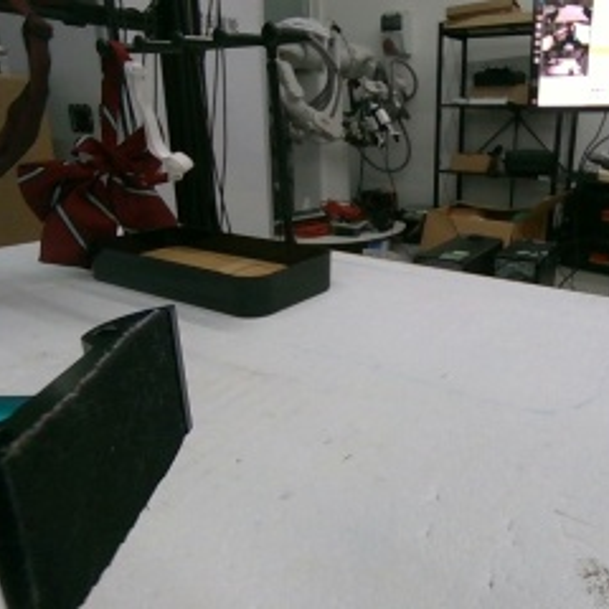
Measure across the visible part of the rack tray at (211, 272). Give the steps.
Physical size ≈ 19.6 cm
Edge pixels: (93, 255), (327, 287)
Size in pixels = √((327 − 93)² + (287 − 255)²) = 236 px
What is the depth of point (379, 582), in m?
0.17
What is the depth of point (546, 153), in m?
2.90
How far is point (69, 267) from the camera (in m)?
0.50
